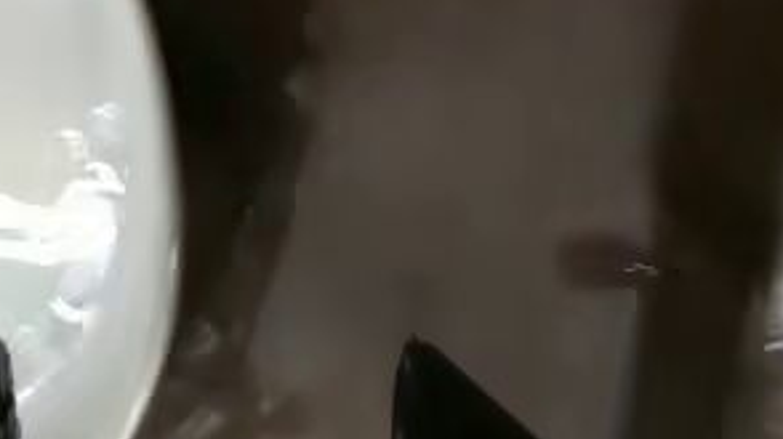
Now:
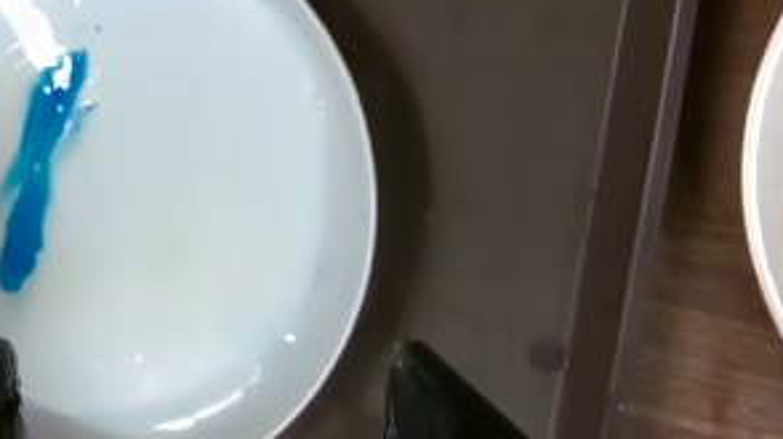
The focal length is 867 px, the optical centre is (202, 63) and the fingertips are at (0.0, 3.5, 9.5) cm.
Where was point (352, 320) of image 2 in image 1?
[173, 264]
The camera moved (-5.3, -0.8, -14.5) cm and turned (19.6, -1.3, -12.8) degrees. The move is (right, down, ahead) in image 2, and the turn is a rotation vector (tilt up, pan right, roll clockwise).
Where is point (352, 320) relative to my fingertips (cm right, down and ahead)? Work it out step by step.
Same point in image 1: (173, 264)
Lens distortion: small
Without the rotation = (173, 264) rotated by (-19.6, 1.3, 12.8) degrees = (103, 603)
Parallax in y = 603 − 320 = 283 px
Pixels from centre = 603 − 63 = 540 px
Depth = (focal length × move down − pixels from centre × move ahead) / parallax = (867 × (-0.8) − 540 × (-14.5)) / 283 = (-693.6 − (-7830)) / 283 = 7136.4 / 283 = 25.2 cm
Right of the camera = (x − centre x) × depth / focal length = (352 − 202) × 25.2 / 867 = 4.4 cm
Down from the camera = (y − centre y) × depth / focal length = (320 − 63) × 25.2 / 867 = 7.5 cm
From the fingertips = (right, down, depth) − fingertips = (4.4, 7.5, 25.2) − (0.0, 3.5, 9.5) = (4.4, 4.0, 15.7) cm
Between the fingers? no
